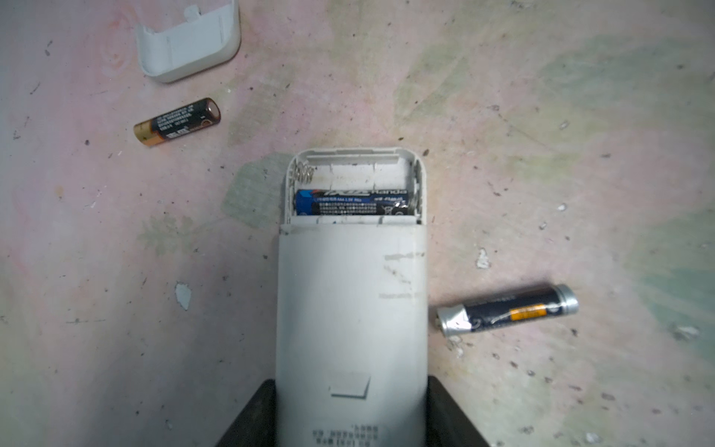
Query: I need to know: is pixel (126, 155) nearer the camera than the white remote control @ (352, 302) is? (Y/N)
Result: N
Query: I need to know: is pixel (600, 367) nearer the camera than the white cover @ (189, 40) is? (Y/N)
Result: Y
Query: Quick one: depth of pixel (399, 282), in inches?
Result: 3.3in
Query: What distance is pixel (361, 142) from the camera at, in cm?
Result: 10.8cm
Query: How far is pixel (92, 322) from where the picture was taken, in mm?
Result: 140mm
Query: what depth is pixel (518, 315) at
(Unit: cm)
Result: 8.4cm
